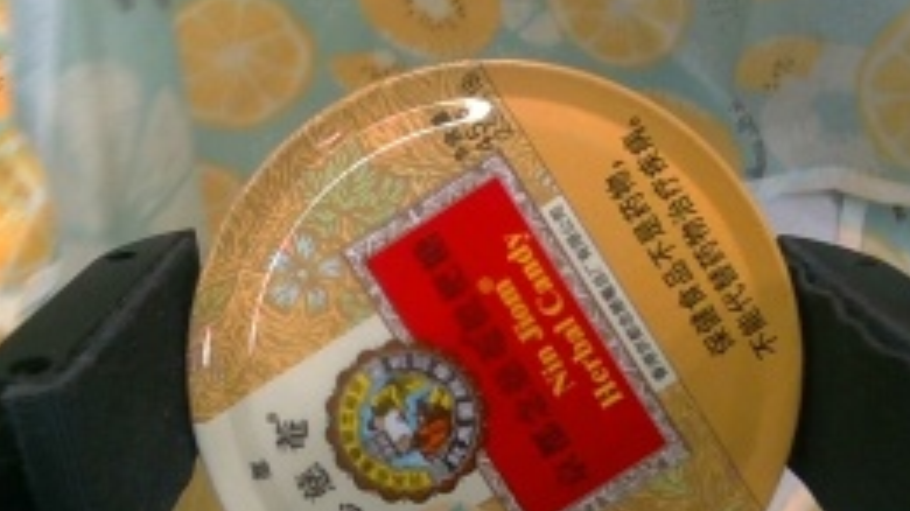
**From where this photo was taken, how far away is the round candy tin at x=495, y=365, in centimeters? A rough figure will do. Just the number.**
8

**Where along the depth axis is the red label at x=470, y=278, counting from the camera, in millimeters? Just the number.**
79

